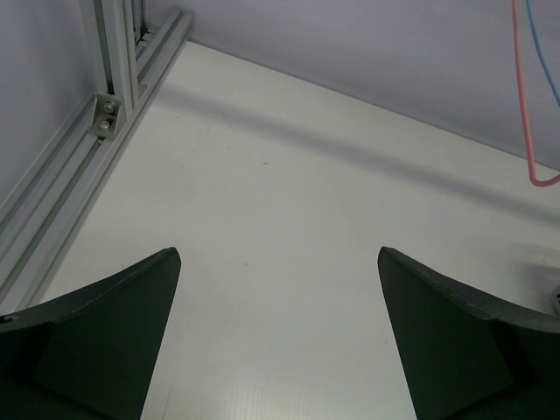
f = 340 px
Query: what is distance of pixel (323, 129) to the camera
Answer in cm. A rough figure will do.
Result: 65
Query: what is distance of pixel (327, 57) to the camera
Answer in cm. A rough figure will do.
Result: 71
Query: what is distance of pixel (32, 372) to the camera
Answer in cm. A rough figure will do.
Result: 6
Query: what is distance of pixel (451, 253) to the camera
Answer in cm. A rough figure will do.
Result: 58
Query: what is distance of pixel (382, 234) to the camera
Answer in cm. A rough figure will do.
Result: 55
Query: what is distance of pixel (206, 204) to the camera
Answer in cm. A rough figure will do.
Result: 49
